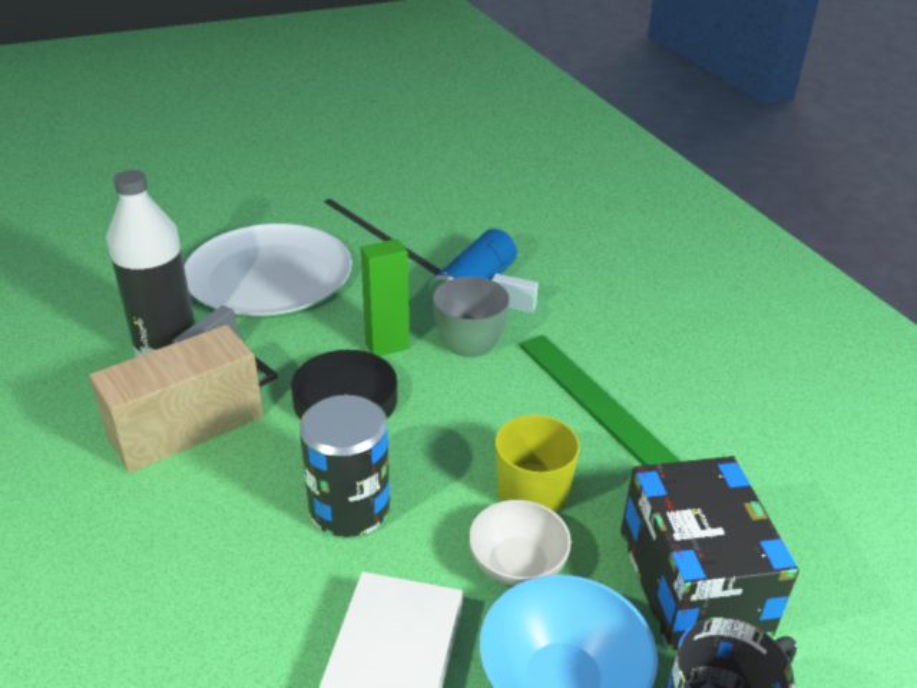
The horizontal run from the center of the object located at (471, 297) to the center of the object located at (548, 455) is 23.7 centimeters.
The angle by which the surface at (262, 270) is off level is 0°.
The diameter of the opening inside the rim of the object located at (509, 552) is 8.2 centimeters.
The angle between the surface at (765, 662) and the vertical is 1°.
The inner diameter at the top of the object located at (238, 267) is 20.4 centimeters.
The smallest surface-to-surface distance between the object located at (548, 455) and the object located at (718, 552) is 5.2 centimeters.
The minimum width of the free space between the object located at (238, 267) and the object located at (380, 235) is 6.1 centimeters.
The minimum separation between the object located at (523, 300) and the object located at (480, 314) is 4.0 centimeters.
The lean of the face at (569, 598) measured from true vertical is 40°.
